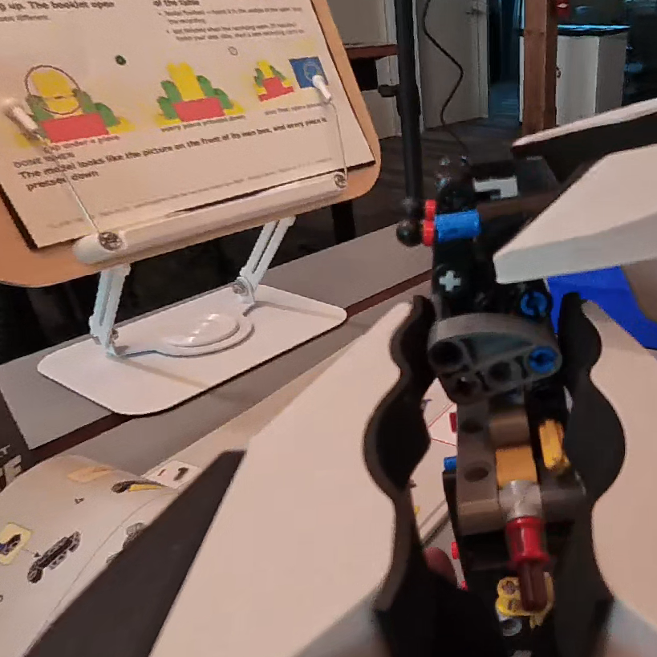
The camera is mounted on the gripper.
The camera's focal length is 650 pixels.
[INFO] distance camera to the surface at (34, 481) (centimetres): 38.5
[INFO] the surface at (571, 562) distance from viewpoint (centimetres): 7.5
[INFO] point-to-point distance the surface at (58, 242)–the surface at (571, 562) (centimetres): 43.6
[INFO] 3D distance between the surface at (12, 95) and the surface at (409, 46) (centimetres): 53.3
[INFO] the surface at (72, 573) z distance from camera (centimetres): 33.0
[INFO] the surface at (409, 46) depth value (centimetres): 85.7
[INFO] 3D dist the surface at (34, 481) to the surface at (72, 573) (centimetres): 7.1
